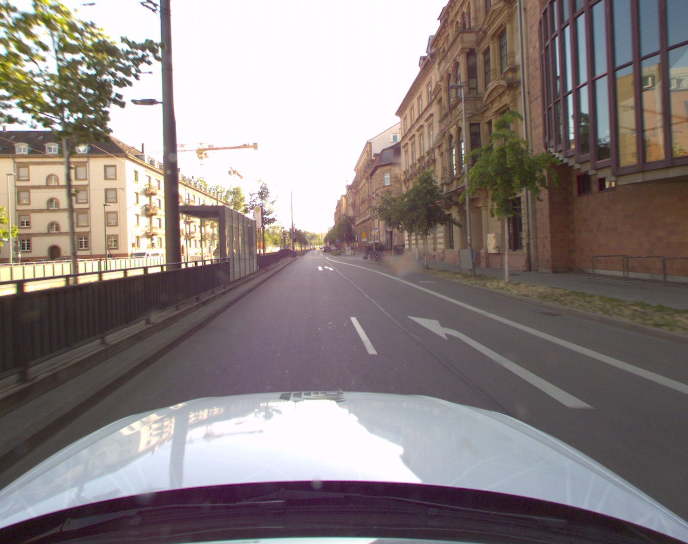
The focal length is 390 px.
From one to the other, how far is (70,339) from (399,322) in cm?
578

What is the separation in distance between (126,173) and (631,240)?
5526 centimetres

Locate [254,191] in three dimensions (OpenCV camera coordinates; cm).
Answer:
(-612, -529, 2538)

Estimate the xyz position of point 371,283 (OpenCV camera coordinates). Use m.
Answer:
(1.04, 0.45, 16.67)

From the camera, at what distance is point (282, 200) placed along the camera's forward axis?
2556 cm

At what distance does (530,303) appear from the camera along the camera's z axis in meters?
11.2

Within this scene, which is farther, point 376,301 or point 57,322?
point 376,301

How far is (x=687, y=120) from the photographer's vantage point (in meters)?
10.6

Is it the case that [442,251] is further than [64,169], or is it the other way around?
[442,251]

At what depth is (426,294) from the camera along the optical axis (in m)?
13.1

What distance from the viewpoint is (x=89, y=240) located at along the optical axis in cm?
4974

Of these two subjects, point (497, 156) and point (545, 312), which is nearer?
point (545, 312)

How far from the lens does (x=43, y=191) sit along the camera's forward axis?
1892 inches

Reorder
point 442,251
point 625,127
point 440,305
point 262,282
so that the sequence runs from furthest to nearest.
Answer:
point 442,251
point 262,282
point 625,127
point 440,305

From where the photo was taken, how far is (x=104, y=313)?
16.4ft

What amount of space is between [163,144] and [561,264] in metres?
16.1

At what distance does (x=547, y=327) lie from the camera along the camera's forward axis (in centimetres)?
802

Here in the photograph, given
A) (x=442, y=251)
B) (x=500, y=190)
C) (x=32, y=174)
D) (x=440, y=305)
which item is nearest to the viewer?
(x=440, y=305)

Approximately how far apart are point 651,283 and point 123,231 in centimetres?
5450

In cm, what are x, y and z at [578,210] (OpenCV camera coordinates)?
(956, -257, 1713)

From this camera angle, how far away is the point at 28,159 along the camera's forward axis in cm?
4731

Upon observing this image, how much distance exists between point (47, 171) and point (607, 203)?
2371 inches

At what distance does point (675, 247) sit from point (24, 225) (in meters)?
63.6
